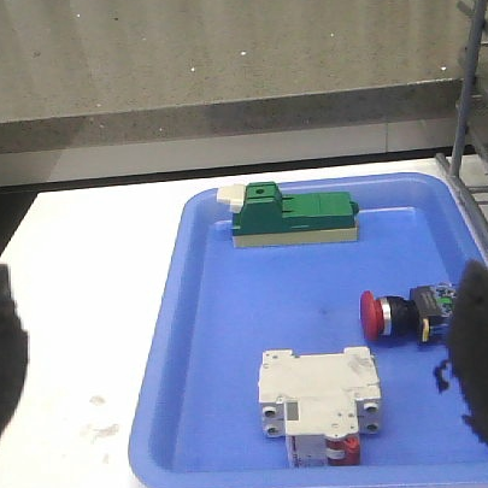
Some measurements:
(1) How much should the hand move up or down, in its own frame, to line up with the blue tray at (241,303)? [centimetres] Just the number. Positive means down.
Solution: 20.0
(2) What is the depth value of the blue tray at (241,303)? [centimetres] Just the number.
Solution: 49.9
